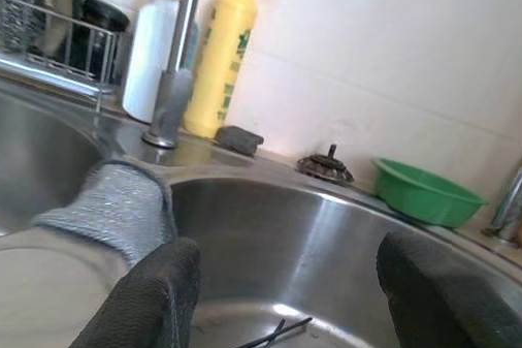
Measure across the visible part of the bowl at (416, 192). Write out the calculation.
Actual size ≈ 12.5 cm
Endpoints: (378, 178), (473, 214)
Size in pixels = sqrt((473 - 378)^2 + (214 - 178)^2) = 102 px
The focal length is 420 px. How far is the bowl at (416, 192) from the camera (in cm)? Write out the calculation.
Depth = focal length * actual size / size in pixels = 420 * 12.5 / 102 = 51.5 cm
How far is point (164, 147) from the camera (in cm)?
44.3
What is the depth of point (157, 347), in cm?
6.3
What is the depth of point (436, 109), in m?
0.564
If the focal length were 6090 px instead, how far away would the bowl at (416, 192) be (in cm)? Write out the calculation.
Depth = focal length * actual size / size in pixels = 6090 * 12.5 / 102 = 746.3 cm
